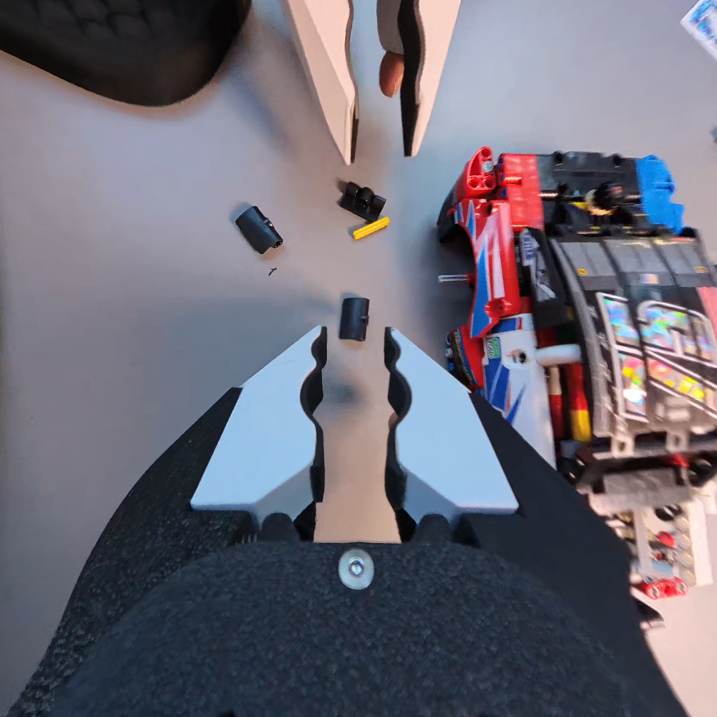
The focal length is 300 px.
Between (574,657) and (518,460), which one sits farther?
(518,460)

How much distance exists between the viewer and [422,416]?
85mm

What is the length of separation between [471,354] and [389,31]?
0.166 meters

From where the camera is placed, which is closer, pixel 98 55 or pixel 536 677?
pixel 536 677

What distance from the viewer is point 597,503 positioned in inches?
5.08

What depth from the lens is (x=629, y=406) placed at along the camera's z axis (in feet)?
0.370

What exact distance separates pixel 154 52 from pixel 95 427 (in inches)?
7.81

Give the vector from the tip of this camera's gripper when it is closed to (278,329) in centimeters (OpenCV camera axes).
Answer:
(-4.5, -0.2, 1.7)

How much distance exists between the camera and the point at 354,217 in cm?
18.2

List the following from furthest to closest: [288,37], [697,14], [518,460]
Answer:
1. [697,14]
2. [288,37]
3. [518,460]

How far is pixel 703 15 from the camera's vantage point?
0.757ft

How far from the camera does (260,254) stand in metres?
0.172

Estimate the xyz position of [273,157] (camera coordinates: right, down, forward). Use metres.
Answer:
(-0.050, -0.119, 0.179)

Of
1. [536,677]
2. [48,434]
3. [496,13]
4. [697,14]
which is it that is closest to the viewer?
[536,677]

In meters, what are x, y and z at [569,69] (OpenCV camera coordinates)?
(0.148, -0.203, 0.211)

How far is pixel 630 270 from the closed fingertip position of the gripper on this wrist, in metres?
0.118

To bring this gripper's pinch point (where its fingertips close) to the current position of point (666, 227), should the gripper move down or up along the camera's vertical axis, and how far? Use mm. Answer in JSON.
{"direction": "up", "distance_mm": 46}

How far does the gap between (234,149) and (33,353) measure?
0.503 feet

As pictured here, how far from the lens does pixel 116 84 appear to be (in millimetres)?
162

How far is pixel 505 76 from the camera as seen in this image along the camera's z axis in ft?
0.669

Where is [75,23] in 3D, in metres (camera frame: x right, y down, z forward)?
(-0.143, -0.170, 0.152)

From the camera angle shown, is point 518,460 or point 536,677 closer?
point 536,677

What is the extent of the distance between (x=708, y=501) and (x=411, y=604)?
0.183 meters

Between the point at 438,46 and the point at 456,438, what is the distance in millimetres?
159

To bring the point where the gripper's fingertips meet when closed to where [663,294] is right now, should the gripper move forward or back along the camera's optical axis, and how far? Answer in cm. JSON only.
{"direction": "back", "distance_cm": 3.1}

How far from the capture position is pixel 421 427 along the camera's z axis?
8.1cm

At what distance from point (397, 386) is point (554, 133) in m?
0.226
